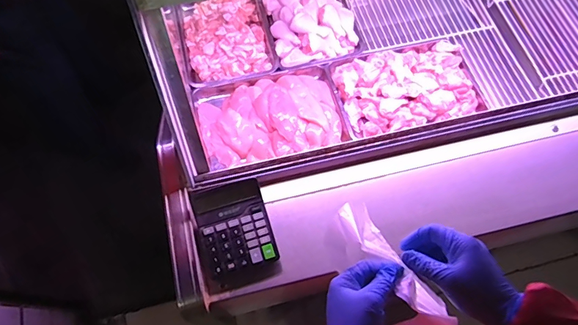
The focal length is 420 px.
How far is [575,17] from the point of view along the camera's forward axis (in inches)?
51.57

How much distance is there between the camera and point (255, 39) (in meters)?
1.195

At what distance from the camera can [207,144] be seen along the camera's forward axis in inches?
41.64

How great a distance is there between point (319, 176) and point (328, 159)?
0.036 meters

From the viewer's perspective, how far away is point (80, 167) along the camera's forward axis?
153.6cm

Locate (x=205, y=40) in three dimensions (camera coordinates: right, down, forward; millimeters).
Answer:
(-234, -344, 1179)

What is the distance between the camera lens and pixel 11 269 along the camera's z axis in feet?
4.461

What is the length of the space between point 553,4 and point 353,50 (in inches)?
27.17

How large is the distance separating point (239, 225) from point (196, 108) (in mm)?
515

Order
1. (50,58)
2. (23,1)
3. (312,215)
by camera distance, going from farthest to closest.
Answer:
(50,58) → (23,1) → (312,215)

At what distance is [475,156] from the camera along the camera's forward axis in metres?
0.804

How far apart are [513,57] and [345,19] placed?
0.525m

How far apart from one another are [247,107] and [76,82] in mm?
496

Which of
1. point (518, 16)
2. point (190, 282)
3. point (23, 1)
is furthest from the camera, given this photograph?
point (518, 16)

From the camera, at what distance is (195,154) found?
733 millimetres

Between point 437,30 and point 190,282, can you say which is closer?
point 190,282

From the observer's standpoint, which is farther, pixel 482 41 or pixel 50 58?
pixel 482 41

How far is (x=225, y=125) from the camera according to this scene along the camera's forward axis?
3.446ft

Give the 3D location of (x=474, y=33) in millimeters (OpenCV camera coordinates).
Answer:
(575, -400, 1295)

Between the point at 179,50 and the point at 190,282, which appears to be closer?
the point at 190,282

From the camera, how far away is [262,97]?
1.091m

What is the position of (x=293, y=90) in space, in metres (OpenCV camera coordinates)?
(0.011, -0.189, 1.099)
